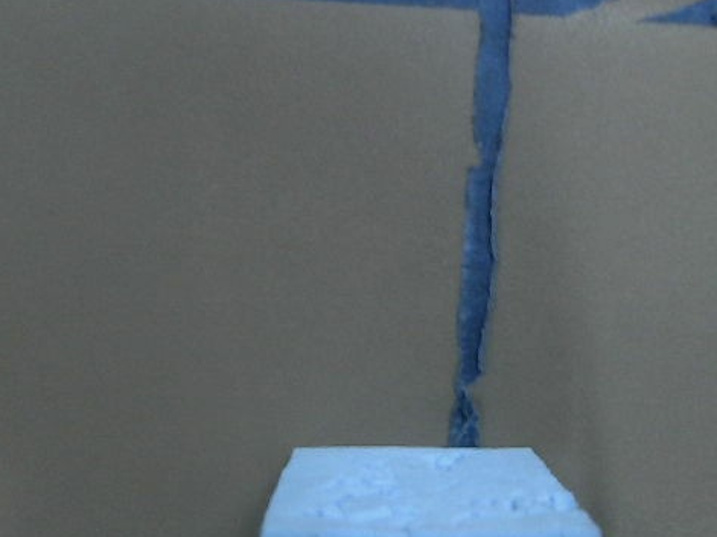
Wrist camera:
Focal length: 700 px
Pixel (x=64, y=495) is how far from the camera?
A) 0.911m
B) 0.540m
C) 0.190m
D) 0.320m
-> C
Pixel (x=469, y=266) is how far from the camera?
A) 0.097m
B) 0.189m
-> B
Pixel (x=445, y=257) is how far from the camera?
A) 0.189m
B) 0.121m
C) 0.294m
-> A
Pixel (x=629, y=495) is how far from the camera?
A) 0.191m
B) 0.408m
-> A
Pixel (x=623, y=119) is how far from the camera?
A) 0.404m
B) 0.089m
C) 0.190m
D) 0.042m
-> C
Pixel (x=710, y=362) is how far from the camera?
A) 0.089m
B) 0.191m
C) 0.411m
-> B
